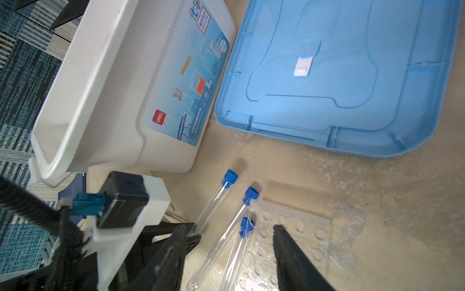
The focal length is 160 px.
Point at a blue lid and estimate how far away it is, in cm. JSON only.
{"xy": [247, 224], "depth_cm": 20.1}
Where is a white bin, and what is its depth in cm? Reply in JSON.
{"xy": [125, 112], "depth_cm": 17.4}
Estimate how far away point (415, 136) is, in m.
0.143
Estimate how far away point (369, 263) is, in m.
0.144
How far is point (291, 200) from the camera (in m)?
0.191
